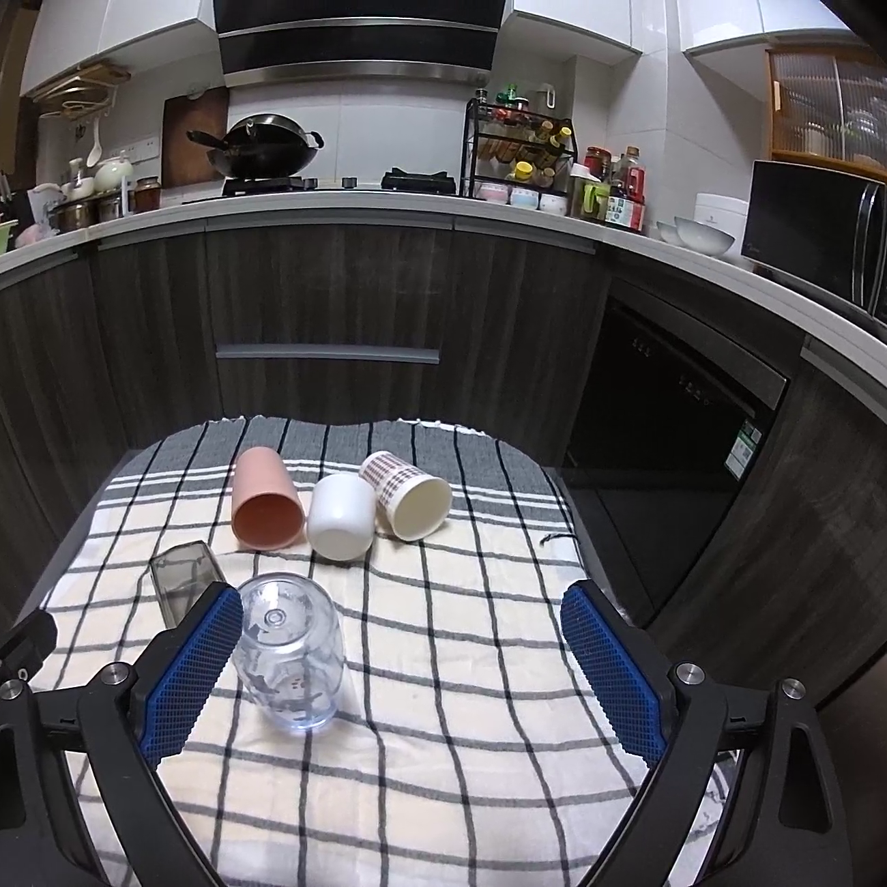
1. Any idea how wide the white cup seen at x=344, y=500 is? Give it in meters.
~0.062 m.
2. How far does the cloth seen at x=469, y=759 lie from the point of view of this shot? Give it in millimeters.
~253 mm.
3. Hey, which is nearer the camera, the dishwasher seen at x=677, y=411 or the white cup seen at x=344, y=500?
The white cup.
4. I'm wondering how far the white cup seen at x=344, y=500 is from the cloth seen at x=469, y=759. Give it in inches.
~10.0 in.
